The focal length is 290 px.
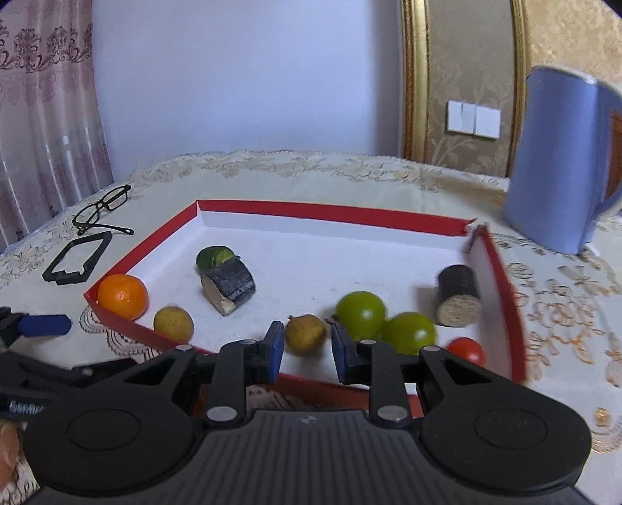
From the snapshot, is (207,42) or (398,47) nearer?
(398,47)

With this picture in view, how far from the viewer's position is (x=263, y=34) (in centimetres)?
72.0

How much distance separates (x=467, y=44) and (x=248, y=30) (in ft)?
2.21

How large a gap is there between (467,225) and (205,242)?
0.28m

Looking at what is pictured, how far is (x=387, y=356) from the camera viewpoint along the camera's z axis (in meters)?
0.08

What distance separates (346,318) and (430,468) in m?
0.14

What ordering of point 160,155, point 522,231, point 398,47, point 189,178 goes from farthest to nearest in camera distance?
point 160,155
point 398,47
point 189,178
point 522,231

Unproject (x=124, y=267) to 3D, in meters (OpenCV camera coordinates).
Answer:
(-0.166, 0.008, 0.229)

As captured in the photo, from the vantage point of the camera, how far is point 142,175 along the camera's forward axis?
619mm

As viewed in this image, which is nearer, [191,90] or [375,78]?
[375,78]

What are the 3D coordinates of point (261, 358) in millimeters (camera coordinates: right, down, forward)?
(-16, 35, 96)

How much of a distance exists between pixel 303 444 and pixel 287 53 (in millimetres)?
975

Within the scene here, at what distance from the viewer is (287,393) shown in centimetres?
15.2

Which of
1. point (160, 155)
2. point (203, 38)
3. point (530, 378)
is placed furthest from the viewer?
point (160, 155)

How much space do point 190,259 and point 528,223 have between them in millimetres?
400

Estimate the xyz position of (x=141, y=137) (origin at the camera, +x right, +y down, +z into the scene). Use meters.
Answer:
(-0.664, -0.489, 0.964)

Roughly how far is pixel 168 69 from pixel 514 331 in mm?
1181

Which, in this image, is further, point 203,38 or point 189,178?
point 203,38

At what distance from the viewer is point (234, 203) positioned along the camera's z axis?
0.32 metres

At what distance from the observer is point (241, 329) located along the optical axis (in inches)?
7.92

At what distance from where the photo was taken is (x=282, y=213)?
12.03 inches

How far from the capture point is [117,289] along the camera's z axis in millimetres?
190

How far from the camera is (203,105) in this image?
0.87 metres
